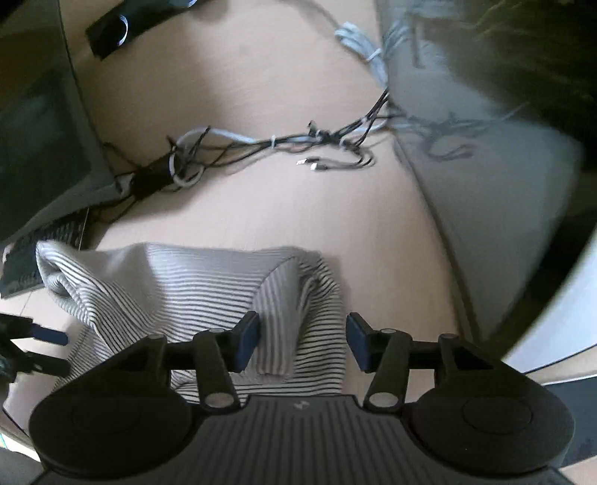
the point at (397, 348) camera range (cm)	8.2
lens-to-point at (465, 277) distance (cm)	17.2
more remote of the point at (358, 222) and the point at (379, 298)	point at (358, 222)
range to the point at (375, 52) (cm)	31.1
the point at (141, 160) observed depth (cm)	49.2
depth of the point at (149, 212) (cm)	42.5
